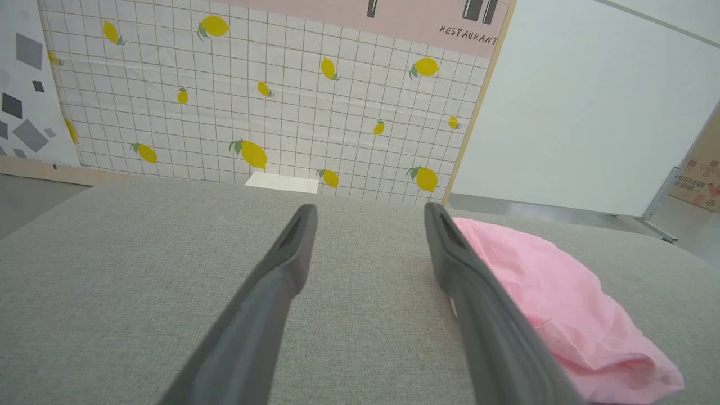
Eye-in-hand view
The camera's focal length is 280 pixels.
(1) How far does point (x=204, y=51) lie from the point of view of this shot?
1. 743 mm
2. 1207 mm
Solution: 1. 743 mm
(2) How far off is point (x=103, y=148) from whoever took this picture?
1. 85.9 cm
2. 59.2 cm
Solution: 1. 85.9 cm
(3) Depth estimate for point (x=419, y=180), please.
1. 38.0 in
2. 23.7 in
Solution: 1. 38.0 in
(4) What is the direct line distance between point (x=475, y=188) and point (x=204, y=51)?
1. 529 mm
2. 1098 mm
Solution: 2. 1098 mm
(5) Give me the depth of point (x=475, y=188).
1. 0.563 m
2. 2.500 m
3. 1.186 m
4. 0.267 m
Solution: 3. 1.186 m
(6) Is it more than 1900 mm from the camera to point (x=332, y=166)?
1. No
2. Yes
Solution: 1. No
